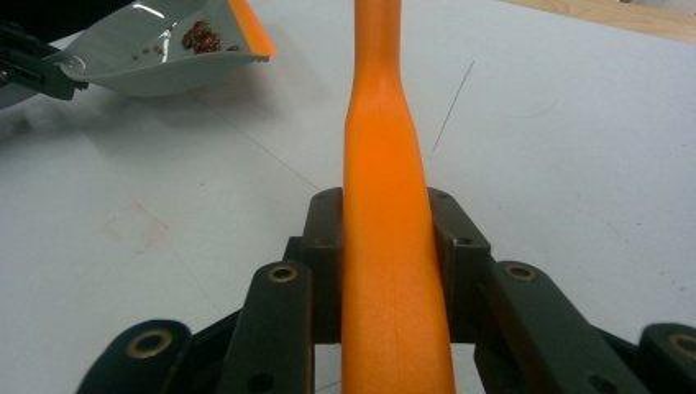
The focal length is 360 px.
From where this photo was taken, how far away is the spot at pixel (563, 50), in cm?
~30.4 centimetres
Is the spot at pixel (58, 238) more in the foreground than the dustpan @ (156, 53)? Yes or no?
yes
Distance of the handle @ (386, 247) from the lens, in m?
~0.083 metres
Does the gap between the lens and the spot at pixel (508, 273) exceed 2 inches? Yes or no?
yes
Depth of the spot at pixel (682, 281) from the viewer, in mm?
~170 millimetres
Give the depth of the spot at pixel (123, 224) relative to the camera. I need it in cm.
~23.7 centimetres
